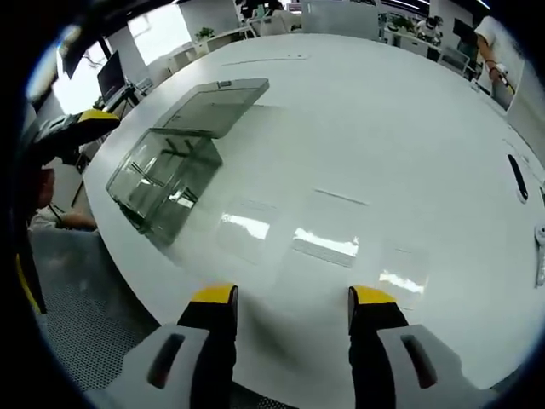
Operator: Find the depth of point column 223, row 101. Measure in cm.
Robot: about 21.2 centimeters
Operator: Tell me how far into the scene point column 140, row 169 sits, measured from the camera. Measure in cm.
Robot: about 21.2 centimeters
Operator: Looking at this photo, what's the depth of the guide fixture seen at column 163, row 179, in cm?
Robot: about 20.2 centimeters
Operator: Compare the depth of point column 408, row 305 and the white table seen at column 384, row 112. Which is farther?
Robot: the white table seen at column 384, row 112
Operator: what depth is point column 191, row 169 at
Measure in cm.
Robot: about 14.9 centimeters
